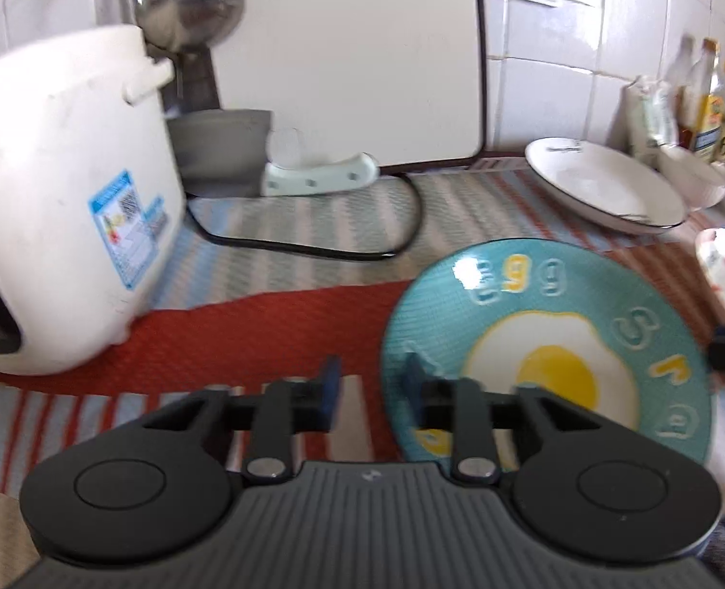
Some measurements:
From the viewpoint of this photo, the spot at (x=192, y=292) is 24.8 cm away.
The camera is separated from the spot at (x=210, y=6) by 20.1 cm.
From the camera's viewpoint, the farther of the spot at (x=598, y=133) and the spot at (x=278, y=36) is the spot at (x=598, y=133).
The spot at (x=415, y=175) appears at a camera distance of 35.8 cm.
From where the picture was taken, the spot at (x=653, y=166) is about 37.7 cm away.
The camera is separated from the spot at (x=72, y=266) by 14.9 cm.
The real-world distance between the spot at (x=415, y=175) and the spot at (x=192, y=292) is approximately 24.6 cm.
